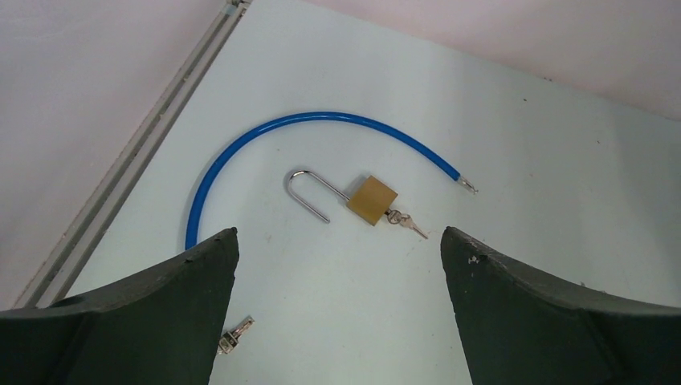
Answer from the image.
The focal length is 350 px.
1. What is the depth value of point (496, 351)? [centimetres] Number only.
9.6
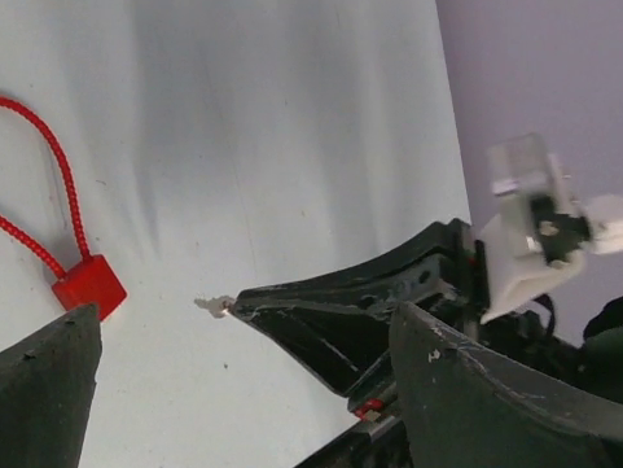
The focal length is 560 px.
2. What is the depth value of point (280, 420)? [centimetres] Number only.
44.1
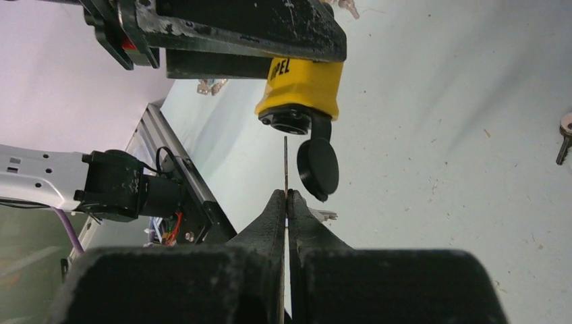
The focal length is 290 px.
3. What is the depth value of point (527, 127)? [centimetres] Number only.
20.3
